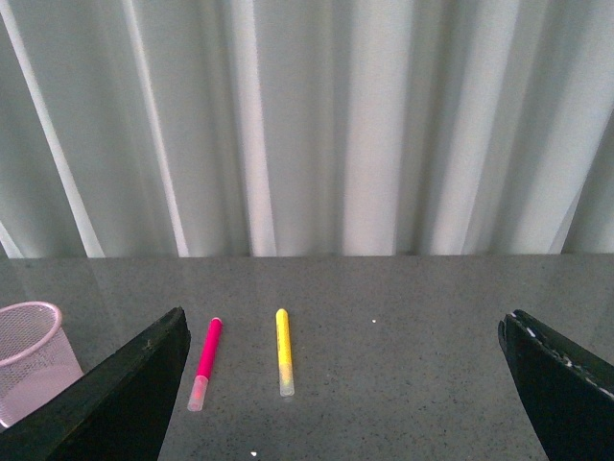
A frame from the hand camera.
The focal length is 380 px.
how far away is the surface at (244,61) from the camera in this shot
50.8 centimetres
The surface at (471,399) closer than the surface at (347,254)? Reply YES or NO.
YES
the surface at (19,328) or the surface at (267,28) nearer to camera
The surface at (19,328)
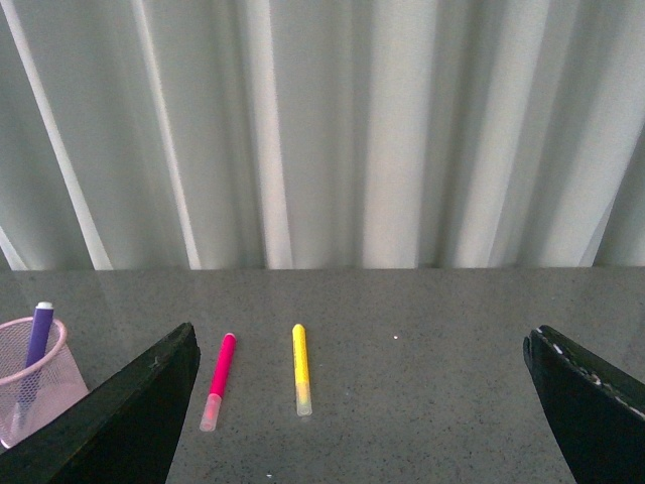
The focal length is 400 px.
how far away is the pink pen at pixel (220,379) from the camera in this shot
44.7 centimetres
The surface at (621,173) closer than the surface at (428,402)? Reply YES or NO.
NO
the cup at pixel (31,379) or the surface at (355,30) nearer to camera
The cup at pixel (31,379)
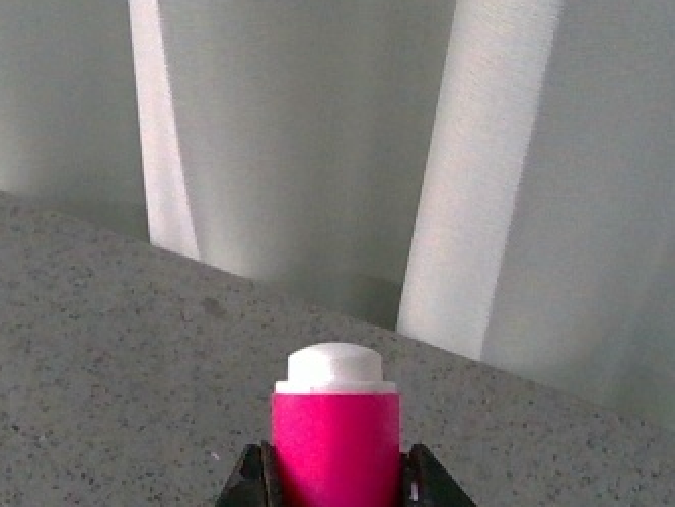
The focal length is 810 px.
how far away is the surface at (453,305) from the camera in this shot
35.9 centimetres
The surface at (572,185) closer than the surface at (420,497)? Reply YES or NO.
NO
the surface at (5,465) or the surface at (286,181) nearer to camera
The surface at (5,465)
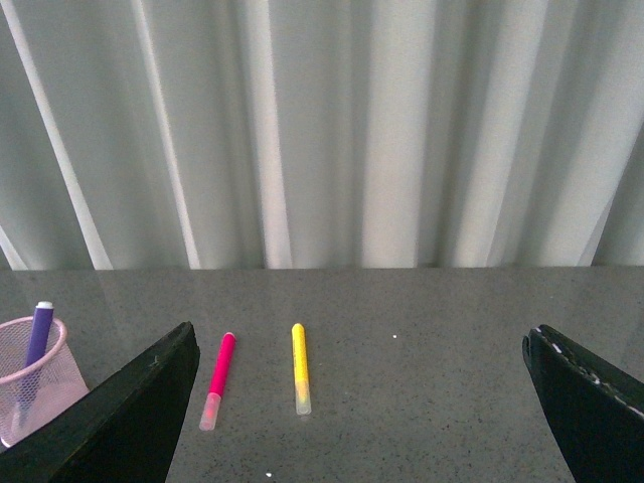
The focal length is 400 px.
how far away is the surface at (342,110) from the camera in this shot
57.0 centimetres
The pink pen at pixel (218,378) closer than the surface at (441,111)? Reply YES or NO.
YES
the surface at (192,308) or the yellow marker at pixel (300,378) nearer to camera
The yellow marker at pixel (300,378)
